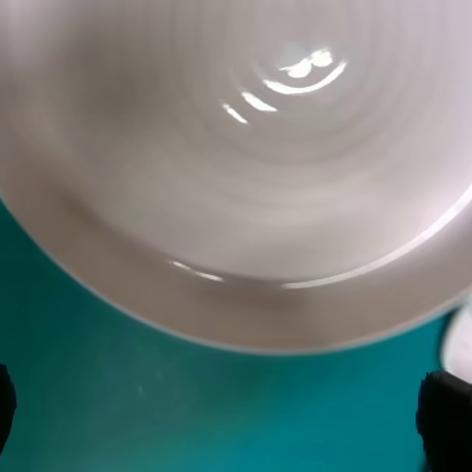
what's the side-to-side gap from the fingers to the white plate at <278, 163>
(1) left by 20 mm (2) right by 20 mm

2

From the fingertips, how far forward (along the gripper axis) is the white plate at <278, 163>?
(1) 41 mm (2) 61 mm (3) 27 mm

2

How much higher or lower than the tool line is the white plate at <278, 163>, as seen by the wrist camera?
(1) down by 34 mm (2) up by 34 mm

2

